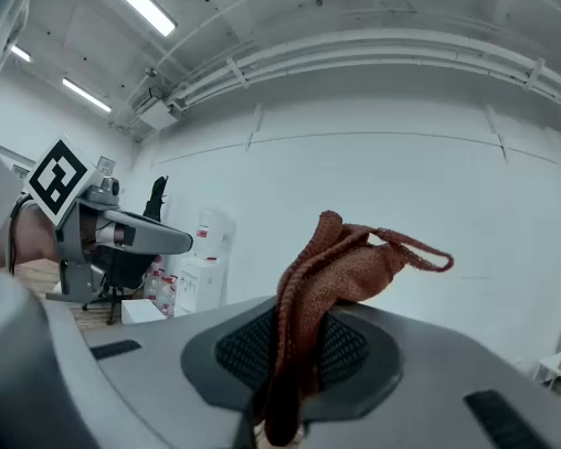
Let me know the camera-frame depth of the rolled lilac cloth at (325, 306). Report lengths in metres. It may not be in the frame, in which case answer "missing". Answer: missing
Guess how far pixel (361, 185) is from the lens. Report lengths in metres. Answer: 1.14 m
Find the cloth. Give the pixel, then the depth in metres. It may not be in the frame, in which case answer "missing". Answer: (336, 279), 0.09 m
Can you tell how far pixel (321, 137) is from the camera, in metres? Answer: 1.39 m
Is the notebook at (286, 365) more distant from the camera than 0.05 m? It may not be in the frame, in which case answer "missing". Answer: missing
